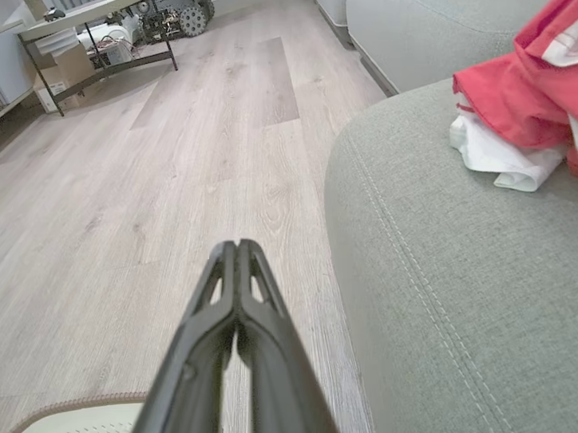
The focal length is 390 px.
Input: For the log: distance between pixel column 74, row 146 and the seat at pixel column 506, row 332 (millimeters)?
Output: 1794 millimeters.
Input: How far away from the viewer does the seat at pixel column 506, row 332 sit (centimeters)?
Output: 25.1 centimeters.
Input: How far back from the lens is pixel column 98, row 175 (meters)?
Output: 1.358 meters.
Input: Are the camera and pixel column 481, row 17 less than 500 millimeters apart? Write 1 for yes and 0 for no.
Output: 0
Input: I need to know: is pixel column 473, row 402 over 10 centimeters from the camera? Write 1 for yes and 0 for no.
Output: 1
